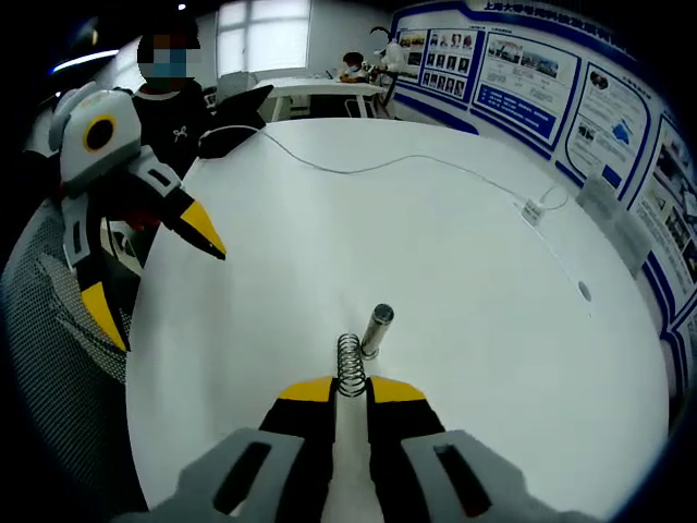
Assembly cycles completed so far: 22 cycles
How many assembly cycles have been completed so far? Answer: So far, 22 assembly cycles have been completed.
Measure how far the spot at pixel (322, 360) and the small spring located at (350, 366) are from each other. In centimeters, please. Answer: Roughly 2.0 cm.
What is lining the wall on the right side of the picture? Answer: Blue and white display posters
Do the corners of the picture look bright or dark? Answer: The corners are dark, with black shading around the wide-angle view.
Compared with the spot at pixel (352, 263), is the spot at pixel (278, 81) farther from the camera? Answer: Yes
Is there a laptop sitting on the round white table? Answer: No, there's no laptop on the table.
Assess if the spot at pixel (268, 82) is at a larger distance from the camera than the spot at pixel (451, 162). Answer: Yes
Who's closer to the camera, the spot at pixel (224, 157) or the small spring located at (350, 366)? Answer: It's the small spring located at (350, 366).
